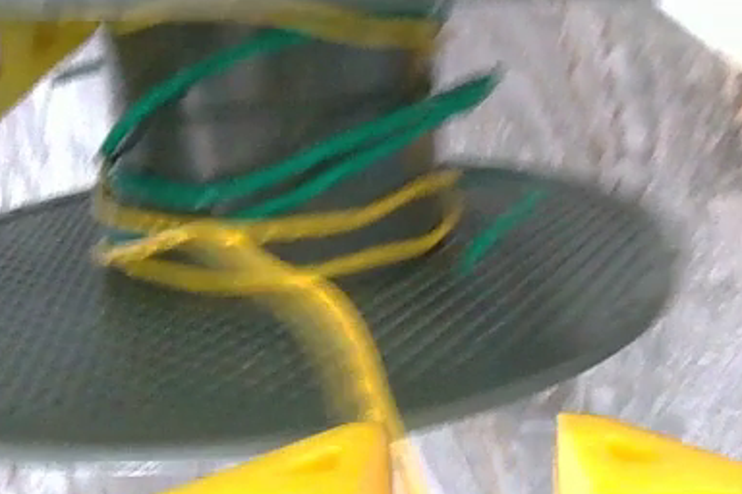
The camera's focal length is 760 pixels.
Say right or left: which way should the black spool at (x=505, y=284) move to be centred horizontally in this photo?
left
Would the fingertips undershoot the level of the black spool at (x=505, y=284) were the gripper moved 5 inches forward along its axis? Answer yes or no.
no
